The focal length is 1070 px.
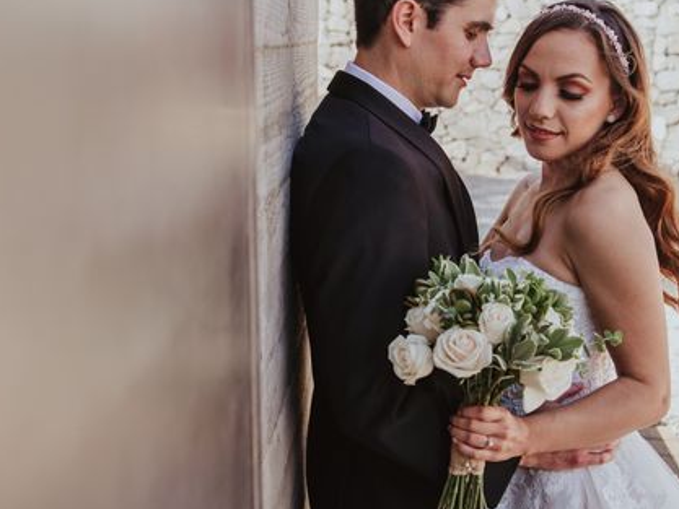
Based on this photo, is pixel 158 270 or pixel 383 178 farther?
pixel 383 178

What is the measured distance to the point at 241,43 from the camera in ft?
3.44

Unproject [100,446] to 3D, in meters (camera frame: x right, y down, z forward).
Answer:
(-0.12, 0.09, 0.52)

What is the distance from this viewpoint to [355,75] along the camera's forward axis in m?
2.21

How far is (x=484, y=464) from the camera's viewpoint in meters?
1.93

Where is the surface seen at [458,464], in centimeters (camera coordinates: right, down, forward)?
(21, 37, 191)

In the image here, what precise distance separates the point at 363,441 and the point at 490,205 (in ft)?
36.9

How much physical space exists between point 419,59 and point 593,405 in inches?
31.4

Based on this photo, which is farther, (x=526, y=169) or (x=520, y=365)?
(x=526, y=169)

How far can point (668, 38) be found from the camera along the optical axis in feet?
53.1

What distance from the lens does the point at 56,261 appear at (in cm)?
45

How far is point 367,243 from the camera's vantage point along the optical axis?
182cm

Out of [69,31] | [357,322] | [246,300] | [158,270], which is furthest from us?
[357,322]

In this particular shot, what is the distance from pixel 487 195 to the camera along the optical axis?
1372 cm

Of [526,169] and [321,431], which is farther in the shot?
[526,169]

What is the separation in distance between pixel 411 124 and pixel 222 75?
125 cm

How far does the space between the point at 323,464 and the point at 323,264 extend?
0.56 m

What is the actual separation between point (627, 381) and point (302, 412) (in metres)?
0.71

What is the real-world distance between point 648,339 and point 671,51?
15.0 meters

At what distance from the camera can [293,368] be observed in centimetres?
219

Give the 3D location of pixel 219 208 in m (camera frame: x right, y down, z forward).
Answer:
(-0.10, -0.04, 0.89)

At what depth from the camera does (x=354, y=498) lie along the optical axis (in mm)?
2107

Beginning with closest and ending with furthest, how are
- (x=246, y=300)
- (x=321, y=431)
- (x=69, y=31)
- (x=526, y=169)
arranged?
1. (x=69, y=31)
2. (x=246, y=300)
3. (x=321, y=431)
4. (x=526, y=169)
